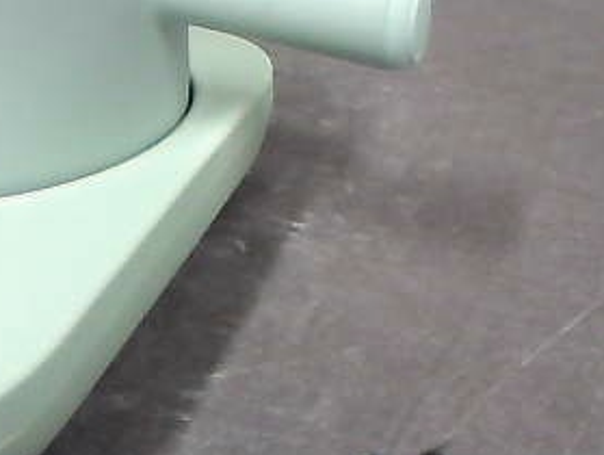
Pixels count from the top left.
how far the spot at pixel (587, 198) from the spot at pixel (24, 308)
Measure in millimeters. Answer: 260 mm
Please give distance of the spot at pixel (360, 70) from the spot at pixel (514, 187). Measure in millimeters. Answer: 139 mm
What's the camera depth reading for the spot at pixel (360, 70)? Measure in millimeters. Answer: 534 mm
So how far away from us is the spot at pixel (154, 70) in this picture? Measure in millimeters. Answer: 321 mm
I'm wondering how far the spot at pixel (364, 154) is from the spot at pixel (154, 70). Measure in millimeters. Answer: 152 mm
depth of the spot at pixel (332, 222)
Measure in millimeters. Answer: 400 mm
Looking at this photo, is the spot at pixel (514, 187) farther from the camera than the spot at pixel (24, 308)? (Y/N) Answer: Y
